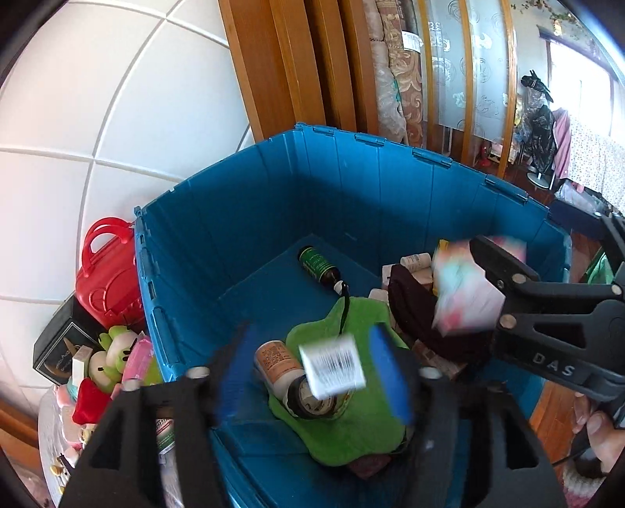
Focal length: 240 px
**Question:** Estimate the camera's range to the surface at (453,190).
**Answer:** ~0.286 meters

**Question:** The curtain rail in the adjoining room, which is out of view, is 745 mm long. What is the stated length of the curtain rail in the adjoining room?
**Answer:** 745 mm.

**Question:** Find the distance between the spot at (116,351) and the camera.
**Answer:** ~0.379 meters

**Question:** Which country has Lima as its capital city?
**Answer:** Lima is the capital city of Peru.

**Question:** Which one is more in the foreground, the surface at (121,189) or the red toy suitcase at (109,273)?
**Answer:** the red toy suitcase at (109,273)

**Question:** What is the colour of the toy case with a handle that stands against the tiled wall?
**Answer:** The toy case is red.

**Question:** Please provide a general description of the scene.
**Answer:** A large open plastic container holding bottles, a green fabric item and other objects stands in an indoor space beside a white tiled surface. Toys are gathered to its left, and wooden panels and rolled materials are visible behind it. Black gripper parts extend into the view from the lower edge and the right side.

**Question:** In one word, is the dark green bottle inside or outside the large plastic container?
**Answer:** Inside.

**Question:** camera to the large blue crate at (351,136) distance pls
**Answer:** ~0.382 meters

